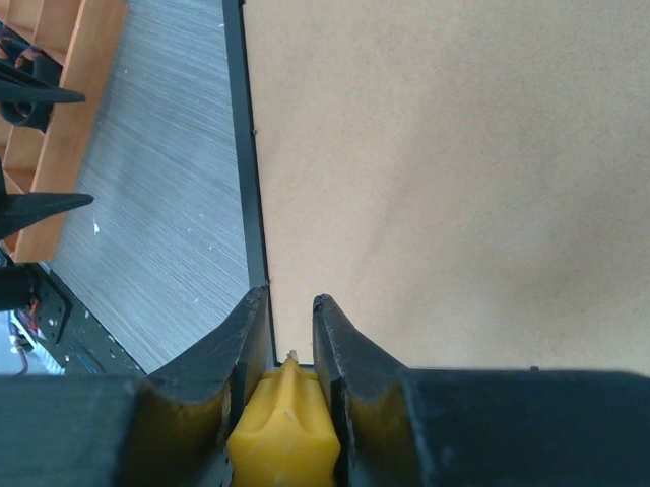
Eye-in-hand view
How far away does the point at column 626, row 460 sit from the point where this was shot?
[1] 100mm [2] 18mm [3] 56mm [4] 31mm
4
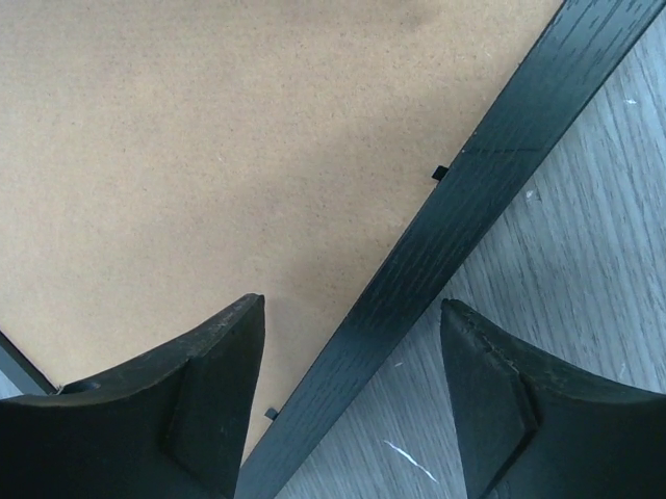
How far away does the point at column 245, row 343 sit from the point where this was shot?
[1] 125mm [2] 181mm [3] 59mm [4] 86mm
1
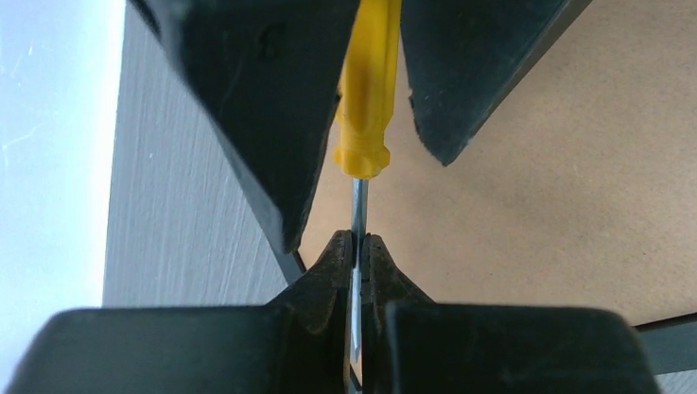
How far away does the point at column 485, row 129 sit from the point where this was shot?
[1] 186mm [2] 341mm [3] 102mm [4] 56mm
1
